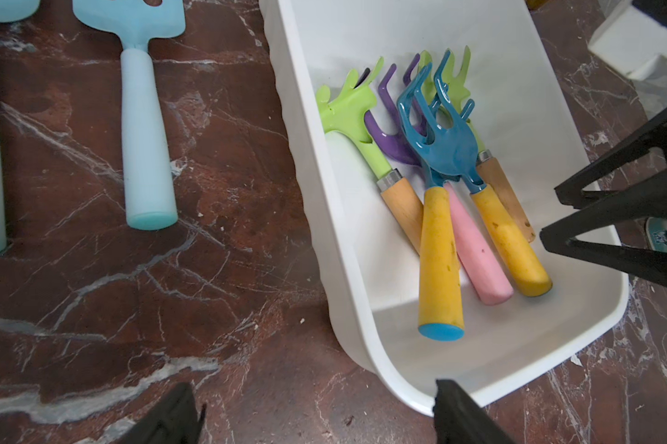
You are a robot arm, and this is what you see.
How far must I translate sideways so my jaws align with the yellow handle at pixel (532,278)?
0.185 meters right
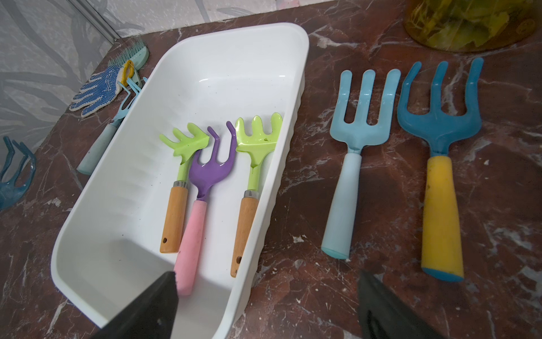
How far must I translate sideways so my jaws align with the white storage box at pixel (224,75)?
0.075 meters left
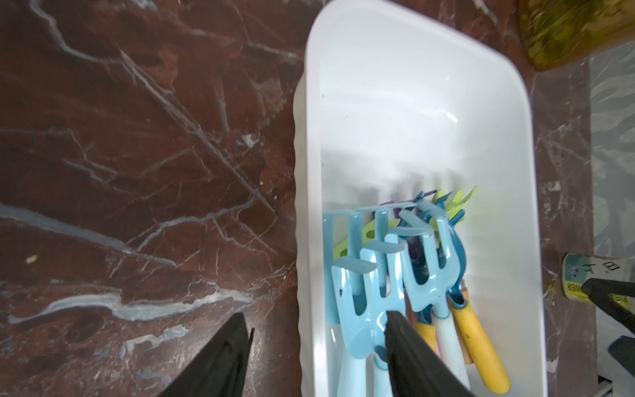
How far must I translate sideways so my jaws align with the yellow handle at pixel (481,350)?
0.167 meters right
